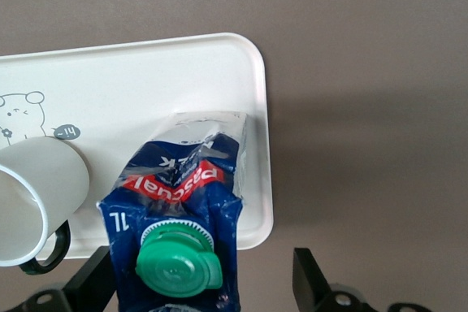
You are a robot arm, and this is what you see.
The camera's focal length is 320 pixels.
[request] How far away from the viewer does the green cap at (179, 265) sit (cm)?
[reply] 12 cm.
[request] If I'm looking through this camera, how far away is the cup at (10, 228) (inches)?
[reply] 12 in.
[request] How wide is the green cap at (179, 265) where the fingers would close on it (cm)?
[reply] 3 cm.
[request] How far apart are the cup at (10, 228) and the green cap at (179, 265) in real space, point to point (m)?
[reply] 0.25 m.
